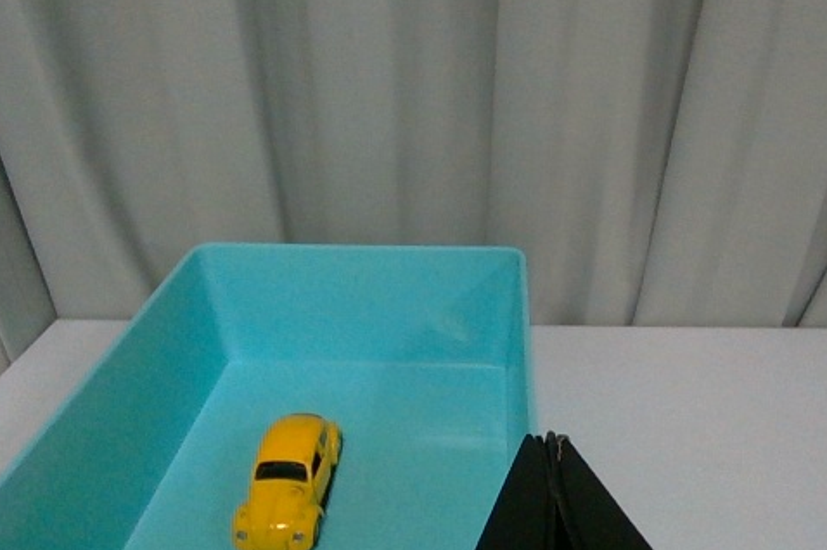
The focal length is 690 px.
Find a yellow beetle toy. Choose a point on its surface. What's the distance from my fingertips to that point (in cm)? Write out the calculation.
Where the fingertips would meet: pixel (530, 439), depth: about 10.2 cm
Yellow beetle toy: pixel (288, 483), depth: about 38.8 cm
Forward = object depth - fingertip depth = 38.8 - 10.2 = 28.6 cm
Right of the fingertips: about -11.1 cm
Down from the fingertips: about 8.5 cm
Straight-line distance = sqrt(forward^2 + right^2 + down^2) = sqrt(28.6^2 + (-11.1)^2 + 8.5^2) = 31.8 cm
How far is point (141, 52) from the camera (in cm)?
47.4
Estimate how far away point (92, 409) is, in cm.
36.4
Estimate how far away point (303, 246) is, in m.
0.494
